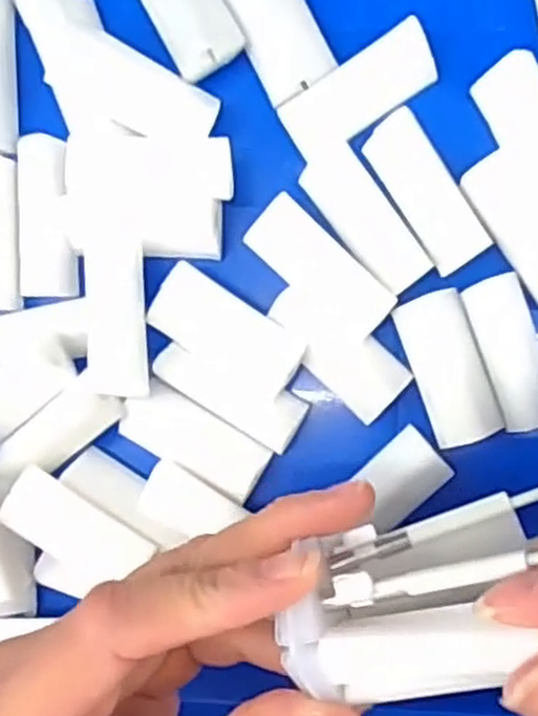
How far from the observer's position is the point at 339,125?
0.779 feet

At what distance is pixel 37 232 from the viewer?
25.3 centimetres

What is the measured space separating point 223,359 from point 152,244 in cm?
4.0

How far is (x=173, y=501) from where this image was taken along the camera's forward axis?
0.789ft

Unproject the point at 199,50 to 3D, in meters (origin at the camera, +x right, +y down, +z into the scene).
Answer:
(-0.018, -0.085, 0.240)

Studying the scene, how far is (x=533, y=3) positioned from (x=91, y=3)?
129 mm

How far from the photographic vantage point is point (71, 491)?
242mm

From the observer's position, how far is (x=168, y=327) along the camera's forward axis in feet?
0.79

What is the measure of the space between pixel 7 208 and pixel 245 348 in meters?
0.09

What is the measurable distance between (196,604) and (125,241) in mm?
126

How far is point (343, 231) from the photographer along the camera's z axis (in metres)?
0.24

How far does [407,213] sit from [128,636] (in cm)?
14.9

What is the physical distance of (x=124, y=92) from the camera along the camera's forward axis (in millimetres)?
242

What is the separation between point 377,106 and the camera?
0.24 meters

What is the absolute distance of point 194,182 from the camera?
0.795 feet

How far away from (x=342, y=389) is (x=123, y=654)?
0.367 feet

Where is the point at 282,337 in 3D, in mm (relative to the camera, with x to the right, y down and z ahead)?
(5, -5, 236)

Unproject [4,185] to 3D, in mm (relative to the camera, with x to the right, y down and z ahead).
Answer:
(-78, -50, 255)
